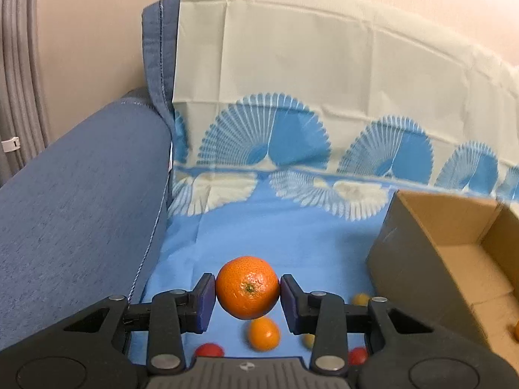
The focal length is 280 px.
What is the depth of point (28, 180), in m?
0.24
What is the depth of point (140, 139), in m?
0.41
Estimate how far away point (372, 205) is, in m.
0.54
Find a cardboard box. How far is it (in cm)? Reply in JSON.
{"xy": [452, 259], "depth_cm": 39.4}
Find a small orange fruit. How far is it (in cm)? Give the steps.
Pixel: (248, 289)
Endpoints: (234, 259), (260, 316)
Apparent size = √((260 − 234)² + (316 − 259)²) = 63 px
Real size ≈ 3.5 cm
Depth = focal length × real size / apparent size = 280 × 3.5 / 63 = 15.6 cm
